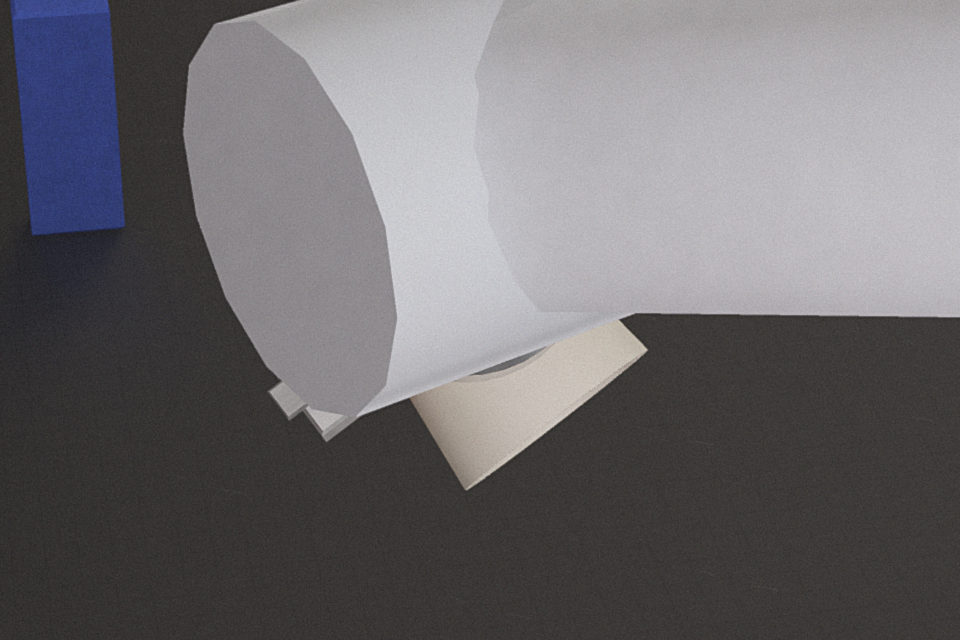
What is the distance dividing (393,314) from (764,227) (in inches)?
3.01

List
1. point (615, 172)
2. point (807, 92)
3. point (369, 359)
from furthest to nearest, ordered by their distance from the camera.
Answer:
point (369, 359)
point (615, 172)
point (807, 92)

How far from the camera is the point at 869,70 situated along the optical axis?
43.5 cm

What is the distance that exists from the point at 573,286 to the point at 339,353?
50 millimetres

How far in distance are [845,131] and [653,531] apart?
1.96m

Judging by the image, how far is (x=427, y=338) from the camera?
0.50 meters

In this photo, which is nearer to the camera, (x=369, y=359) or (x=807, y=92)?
(x=807, y=92)

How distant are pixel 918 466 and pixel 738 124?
204.9cm

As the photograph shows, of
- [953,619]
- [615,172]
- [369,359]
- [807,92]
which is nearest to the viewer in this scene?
[807,92]

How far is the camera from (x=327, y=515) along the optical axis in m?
2.39

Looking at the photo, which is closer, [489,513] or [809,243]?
[809,243]

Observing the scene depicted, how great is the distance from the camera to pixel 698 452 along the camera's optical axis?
8.125 ft

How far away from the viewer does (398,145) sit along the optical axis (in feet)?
1.60

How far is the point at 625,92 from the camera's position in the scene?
18.59 inches

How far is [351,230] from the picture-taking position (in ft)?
1.63

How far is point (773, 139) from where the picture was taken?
1.465 ft

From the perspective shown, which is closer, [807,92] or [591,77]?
[807,92]

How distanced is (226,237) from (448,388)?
227mm

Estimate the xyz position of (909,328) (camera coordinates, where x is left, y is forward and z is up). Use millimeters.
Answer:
(-424, 2655, -8)

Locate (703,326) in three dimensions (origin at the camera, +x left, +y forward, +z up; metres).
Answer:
(-0.221, 2.654, -0.006)

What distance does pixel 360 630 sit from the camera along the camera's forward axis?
2.26 m

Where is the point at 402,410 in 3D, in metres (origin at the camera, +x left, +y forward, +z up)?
(0.073, 2.527, -0.085)

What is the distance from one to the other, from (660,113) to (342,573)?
1.88m
